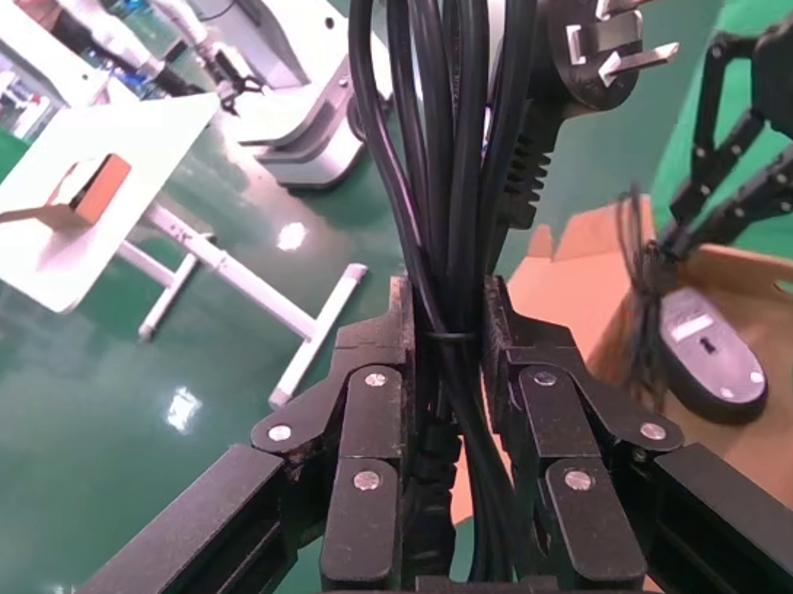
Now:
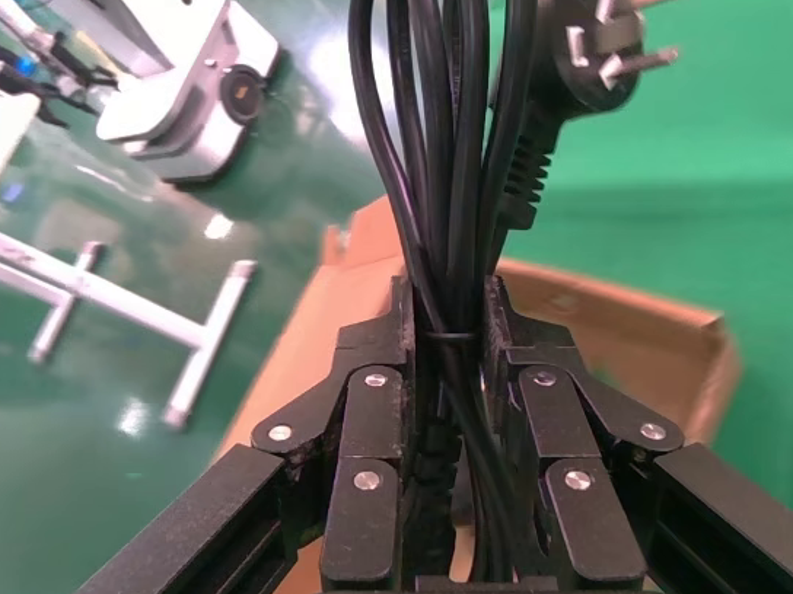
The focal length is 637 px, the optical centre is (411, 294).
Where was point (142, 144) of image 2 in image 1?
[269, 149]
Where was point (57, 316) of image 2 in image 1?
[168, 298]
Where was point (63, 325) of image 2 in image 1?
[169, 308]
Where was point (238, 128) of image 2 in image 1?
[358, 143]
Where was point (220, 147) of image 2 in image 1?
[341, 159]
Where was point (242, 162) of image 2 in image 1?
[359, 174]
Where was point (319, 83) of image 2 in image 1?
hidden
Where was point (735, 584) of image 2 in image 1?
on the gripper
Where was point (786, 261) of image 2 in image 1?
out of view
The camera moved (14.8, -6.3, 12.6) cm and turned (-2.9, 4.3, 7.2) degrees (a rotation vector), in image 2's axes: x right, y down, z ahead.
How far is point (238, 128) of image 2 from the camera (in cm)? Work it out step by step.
In image 1: (358, 143)
Lens distortion: small
Without the rotation = (358, 143) rotated by (2.9, -4.3, -7.2) degrees = (287, 118)
Shift in x = 287 - 238 = 49 px
Pixels from centre = 287 - 411 = -124 px
Depth = (focal length × move right - pixels from centre × move ahead) / shift = (637 × 14.8 - (-124) × 12.6) / 49 = (9427.6 - (-1562.4)) / 49 = 10990 / 49 = 224.3 cm
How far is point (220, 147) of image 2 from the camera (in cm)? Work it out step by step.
In image 1: (341, 159)
Lens distortion: small
Without the rotation = (341, 159) rotated by (2.9, -4.3, -7.2) degrees = (272, 136)
Shift in x = 272 - 220 = 52 px
Pixels from centre = 272 - 411 = -139 px
Depth = (focal length × move right - pixels from centre × move ahead) / shift = (637 × 14.8 - (-139) × 12.6) / 52 = (9427.6 - (-1751.4)) / 52 = 11179 / 52 = 215.0 cm
